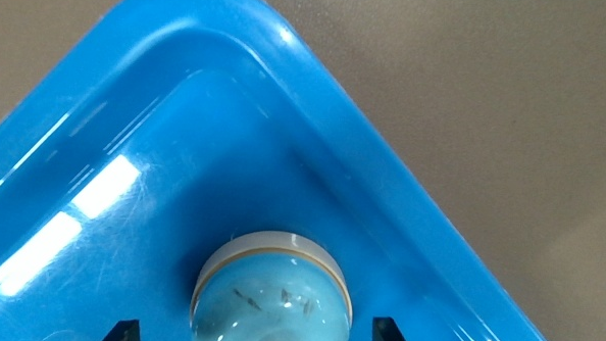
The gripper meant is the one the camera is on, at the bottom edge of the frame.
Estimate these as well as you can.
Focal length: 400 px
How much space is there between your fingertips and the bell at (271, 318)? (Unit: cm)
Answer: About 3.7 centimetres straight-line.
